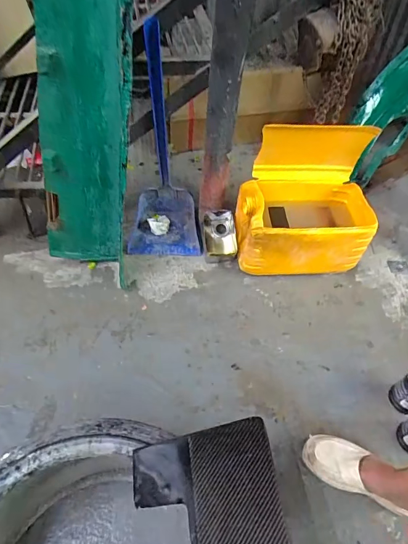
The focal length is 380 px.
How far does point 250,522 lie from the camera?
63.2 centimetres

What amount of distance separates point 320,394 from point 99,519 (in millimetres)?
620

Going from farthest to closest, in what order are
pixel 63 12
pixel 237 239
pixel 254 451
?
pixel 237 239 > pixel 63 12 > pixel 254 451

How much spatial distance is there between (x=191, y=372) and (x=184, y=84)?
871mm

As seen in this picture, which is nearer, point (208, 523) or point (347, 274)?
point (208, 523)

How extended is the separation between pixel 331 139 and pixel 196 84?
439 mm

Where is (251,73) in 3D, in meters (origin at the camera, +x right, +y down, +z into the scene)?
(0.194, -0.806, 1.524)

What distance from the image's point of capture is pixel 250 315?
118.4 cm

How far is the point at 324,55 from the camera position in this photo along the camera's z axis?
38.87 inches

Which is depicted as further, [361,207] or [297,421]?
[361,207]

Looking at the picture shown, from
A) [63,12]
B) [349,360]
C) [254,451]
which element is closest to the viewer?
[254,451]

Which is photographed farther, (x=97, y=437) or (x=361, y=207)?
(x=361, y=207)

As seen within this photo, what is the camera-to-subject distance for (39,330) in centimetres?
114.6

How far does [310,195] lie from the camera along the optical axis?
130.2 cm

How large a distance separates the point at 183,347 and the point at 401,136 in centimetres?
115.1

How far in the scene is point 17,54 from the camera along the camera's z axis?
1667 mm

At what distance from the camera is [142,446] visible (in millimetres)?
700

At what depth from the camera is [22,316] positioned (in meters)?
1.182

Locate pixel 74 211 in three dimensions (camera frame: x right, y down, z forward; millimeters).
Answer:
(-410, -191, 1194)

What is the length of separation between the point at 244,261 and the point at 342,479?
0.659 m

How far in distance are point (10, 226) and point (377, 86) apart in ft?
4.741

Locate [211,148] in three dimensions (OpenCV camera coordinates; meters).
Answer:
(0.022, -0.384, 1.169)

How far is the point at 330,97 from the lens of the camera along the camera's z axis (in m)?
1.103
